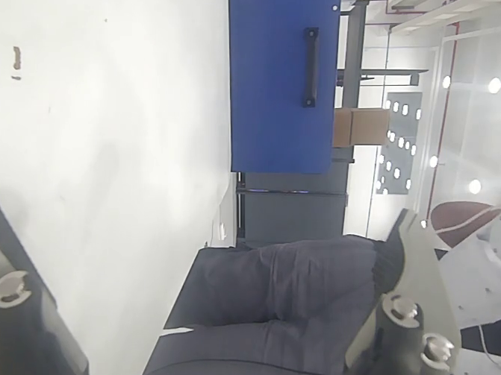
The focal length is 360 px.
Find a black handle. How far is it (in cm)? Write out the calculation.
Position in the image: (312, 35)
Edges: (309, 107), (312, 28)
Apparent size = √((312 - 309)² + (107 - 28)²) = 79 px
Physical size ≈ 13.5 cm
Distance from the camera = focal length · physical size / apparent size = 360 · 13.5 / 79 = 61.5 cm
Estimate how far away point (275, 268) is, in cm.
95.8
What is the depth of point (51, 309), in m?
0.09
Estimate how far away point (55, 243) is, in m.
0.15
